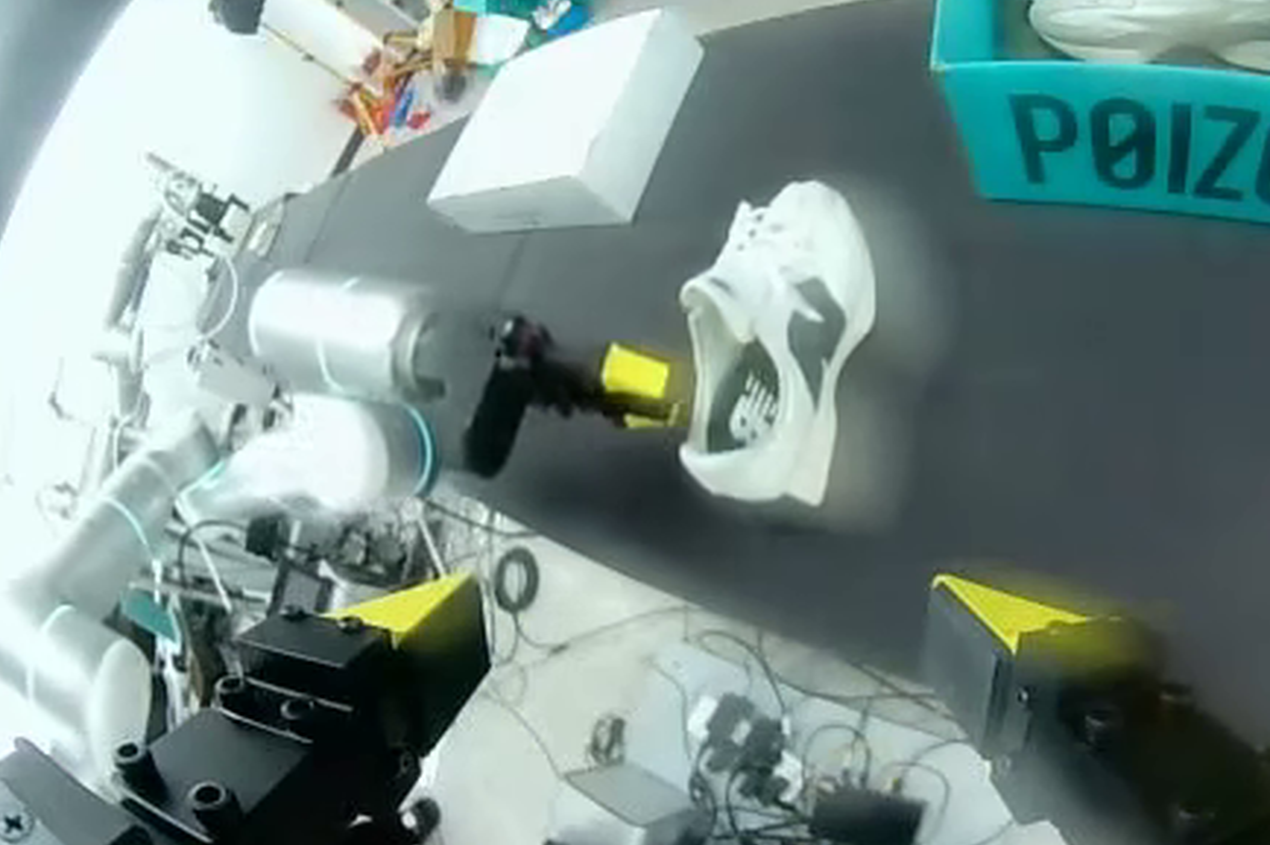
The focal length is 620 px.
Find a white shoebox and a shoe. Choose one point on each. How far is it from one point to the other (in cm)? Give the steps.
White shoebox: pixel (563, 138), depth: about 69.8 cm
Shoe: pixel (782, 305), depth: about 46.6 cm
Difference across the image: about 32.7 cm
Depth difference = 69.8 - 46.6 = 23.2 cm
Total distance = sqrt(difference across the image^2 + depth difference^2) = sqrt(32.7^2 + 23.2^2) = 40.1 cm
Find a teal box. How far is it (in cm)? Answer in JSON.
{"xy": [1192, 138], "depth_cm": 30.9}
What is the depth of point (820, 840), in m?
0.877
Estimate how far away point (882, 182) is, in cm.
55.3
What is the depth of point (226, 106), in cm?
325.2
